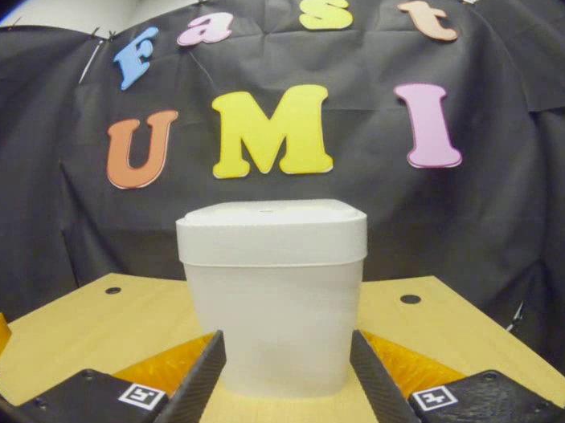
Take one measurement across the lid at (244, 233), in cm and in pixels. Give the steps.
True size ≈ 18.4 cm
Opposite edges: (177, 236), (366, 230)
Size in pixels = √((366 - 177)² + (236 - 230)²) = 189 px
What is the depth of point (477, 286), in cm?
65.5
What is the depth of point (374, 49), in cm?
61.5
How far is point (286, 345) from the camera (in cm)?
25.9
